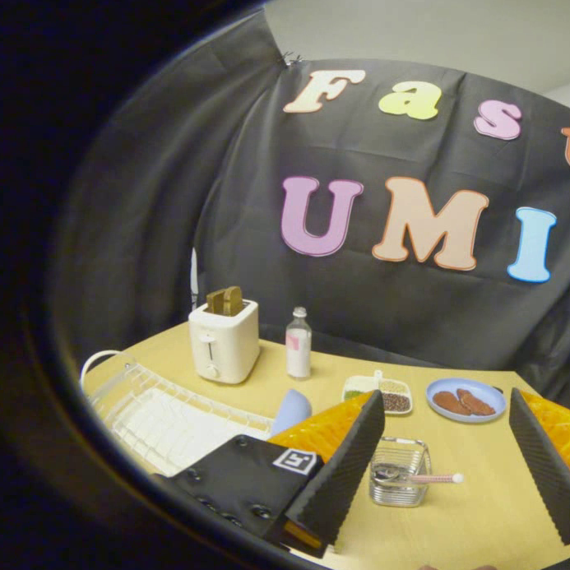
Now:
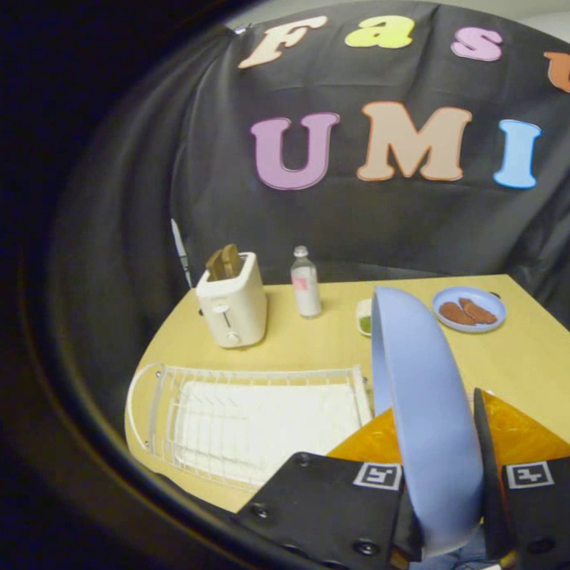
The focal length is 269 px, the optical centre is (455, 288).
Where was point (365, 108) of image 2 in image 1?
[388, 183]
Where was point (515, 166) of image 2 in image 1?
[529, 258]
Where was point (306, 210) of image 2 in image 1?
[320, 279]
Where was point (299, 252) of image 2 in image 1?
[298, 312]
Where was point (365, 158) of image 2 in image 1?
[382, 235]
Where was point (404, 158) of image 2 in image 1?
[419, 241]
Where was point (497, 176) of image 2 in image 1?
[510, 268]
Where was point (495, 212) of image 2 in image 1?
[506, 307]
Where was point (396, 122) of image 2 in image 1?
[416, 201]
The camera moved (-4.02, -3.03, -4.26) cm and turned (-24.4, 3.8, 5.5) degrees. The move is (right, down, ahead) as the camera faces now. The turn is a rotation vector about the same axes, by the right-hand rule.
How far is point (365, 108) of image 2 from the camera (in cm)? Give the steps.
Same point in image 1: (388, 183)
Lens distortion: too large to triangulate
Estimated depth ≈ 65.7 cm
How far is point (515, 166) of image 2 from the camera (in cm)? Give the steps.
Same point in image 1: (529, 258)
Lens distortion: too large to triangulate
Estimated depth ≈ 92.4 cm
